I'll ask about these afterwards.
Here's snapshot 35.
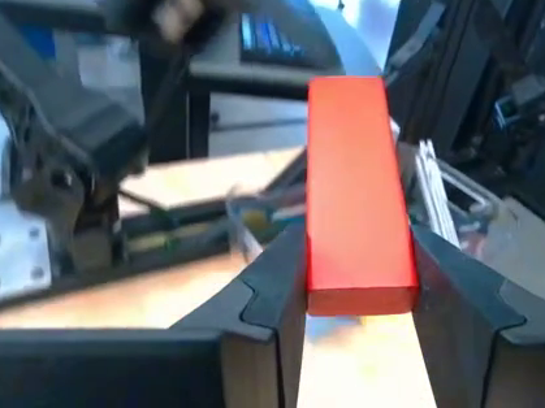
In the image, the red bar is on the right.
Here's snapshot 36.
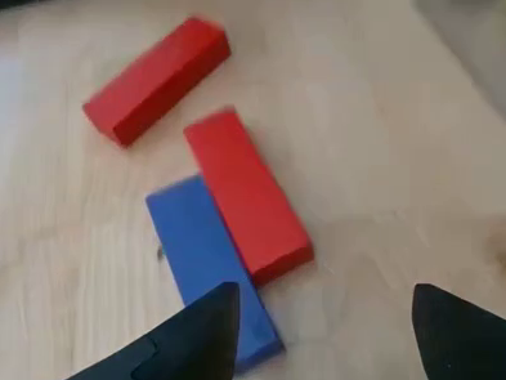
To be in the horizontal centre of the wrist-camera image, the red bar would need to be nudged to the right.
